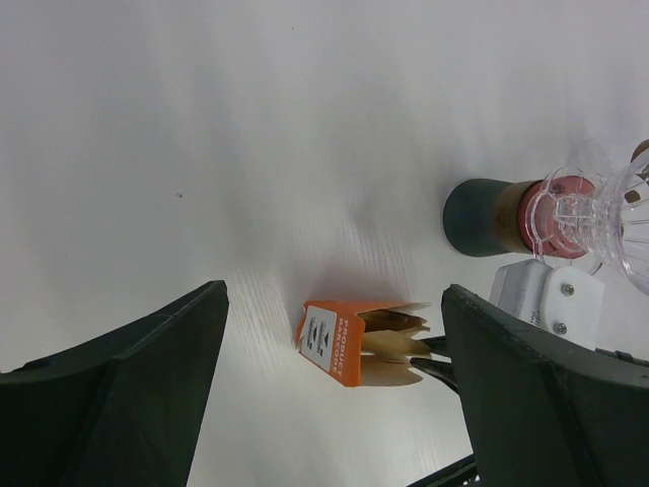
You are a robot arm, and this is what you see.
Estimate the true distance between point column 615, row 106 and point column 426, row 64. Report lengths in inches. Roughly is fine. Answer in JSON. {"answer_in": 11}
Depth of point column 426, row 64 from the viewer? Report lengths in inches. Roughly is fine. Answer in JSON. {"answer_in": 17}
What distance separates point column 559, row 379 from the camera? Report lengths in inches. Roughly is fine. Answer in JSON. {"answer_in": 3}
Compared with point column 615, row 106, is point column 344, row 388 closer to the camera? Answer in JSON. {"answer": true}
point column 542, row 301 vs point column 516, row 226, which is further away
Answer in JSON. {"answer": "point column 516, row 226"}
